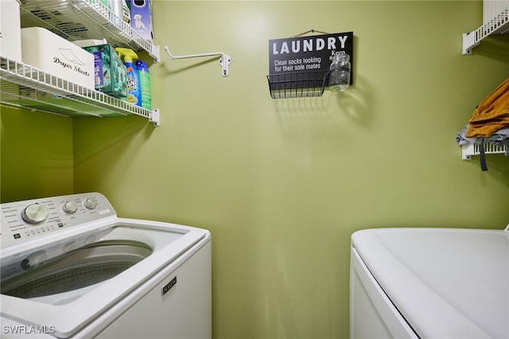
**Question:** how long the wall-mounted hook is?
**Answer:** about 32.7cm

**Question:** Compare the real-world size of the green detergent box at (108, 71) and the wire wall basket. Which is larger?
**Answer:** the wire wall basket

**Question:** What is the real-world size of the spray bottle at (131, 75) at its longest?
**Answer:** about 26.5cm

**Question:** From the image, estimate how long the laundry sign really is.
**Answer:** about 38.2cm

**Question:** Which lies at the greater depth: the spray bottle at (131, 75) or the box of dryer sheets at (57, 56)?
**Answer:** the spray bottle

